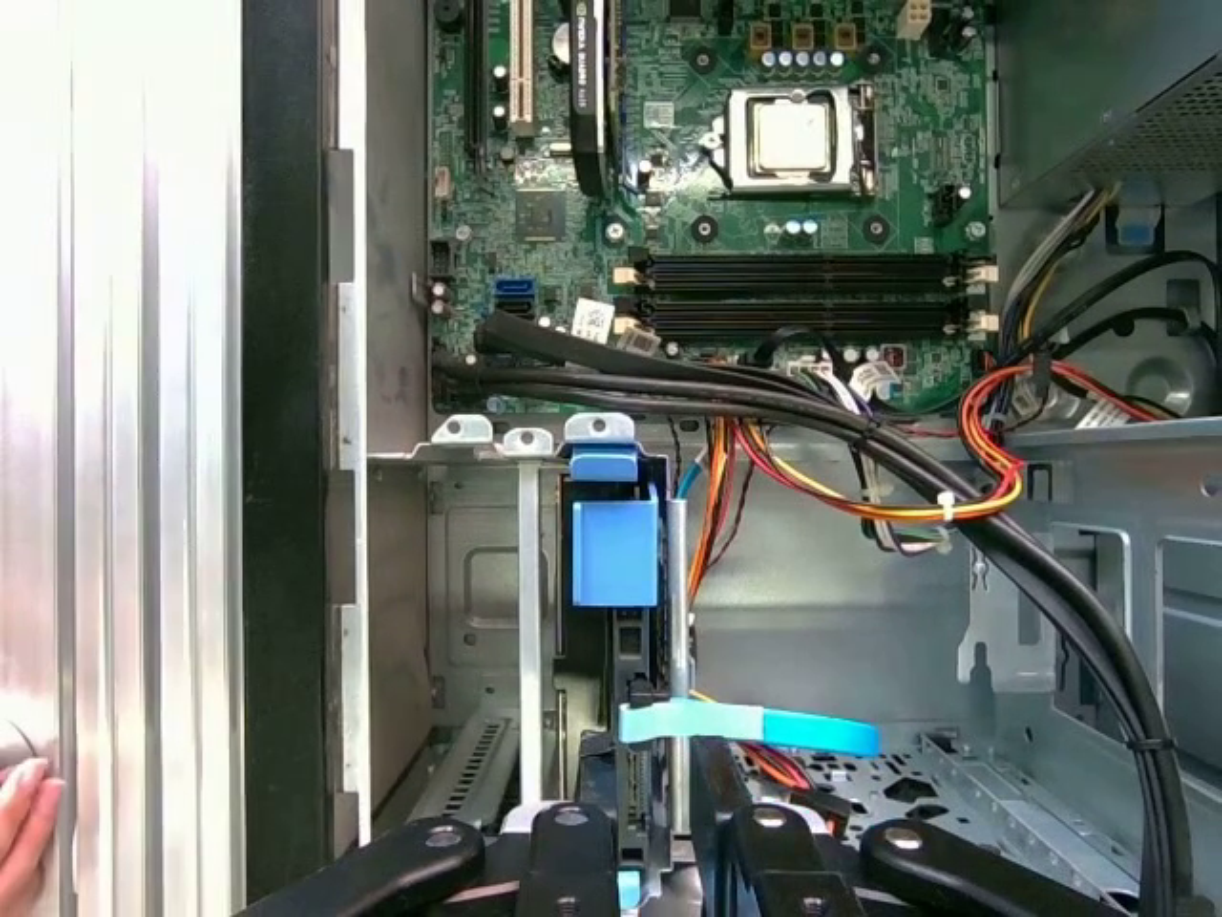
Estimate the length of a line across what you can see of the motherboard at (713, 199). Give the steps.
True size ≈ 24.3 cm
Opposite edges: (433, 192), (988, 206)
Size in the image = √((988 - 433)² + (206 - 192)²) = 555 px
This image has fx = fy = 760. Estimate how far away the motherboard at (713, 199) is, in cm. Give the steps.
Distance = focal length × true size / size in the image = 760 × 24.3 / 555 = 33.3 cm
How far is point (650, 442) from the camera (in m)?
0.33
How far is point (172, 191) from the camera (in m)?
0.35
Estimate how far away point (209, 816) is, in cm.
34.6
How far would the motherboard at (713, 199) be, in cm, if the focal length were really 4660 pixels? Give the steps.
Distance = focal length × true size / size in the image = 4660 × 24.3 / 555 = 204.0 cm
